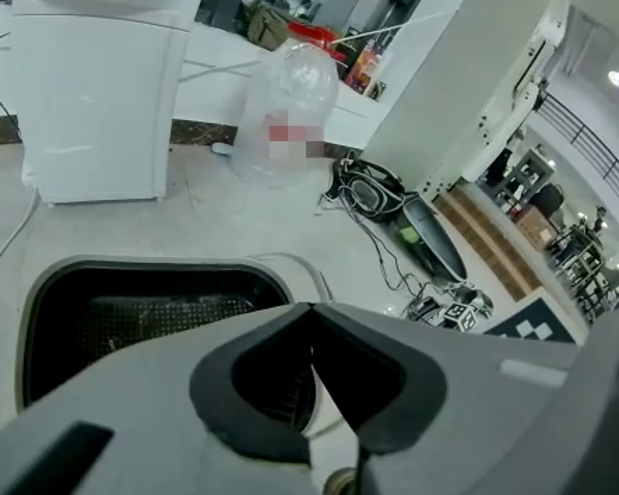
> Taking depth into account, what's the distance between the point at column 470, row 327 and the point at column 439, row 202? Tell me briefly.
Somewhere around 130.4 cm.
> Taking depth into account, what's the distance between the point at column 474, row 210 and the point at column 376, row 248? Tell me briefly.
Somewhere around 141.7 cm.
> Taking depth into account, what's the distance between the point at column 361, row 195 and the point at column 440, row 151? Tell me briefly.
Somewhere around 50.1 cm.
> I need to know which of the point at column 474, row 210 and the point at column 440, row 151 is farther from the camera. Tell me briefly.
The point at column 474, row 210 is farther.
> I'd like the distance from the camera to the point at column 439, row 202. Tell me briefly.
About 150.2 cm.
